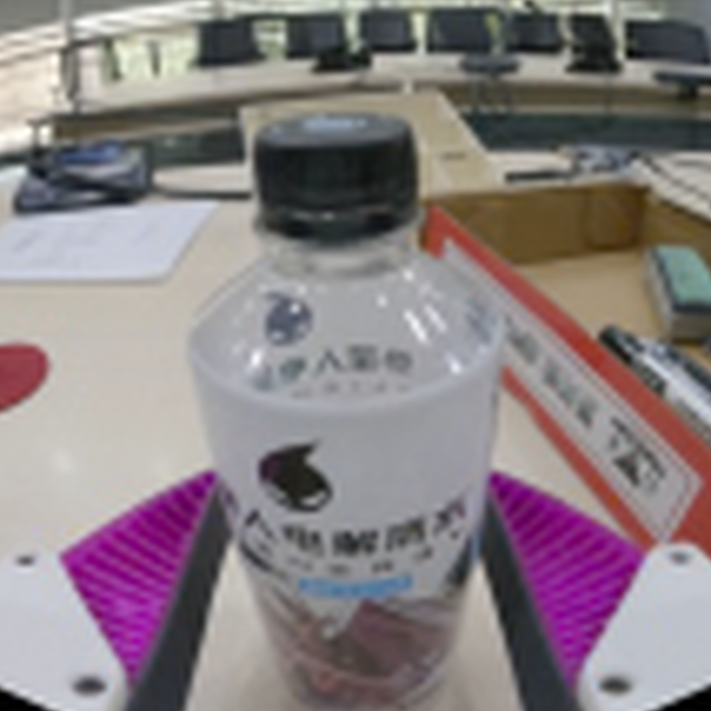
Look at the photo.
[request] What's the range from the camera to the pale wooden desk at <76, 368> (mm)?
[reply] 374
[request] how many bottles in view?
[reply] Just one
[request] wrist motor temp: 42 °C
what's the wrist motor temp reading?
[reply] 42 °C
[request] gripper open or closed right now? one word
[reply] Open
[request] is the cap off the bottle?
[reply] No, the black cap is still on.
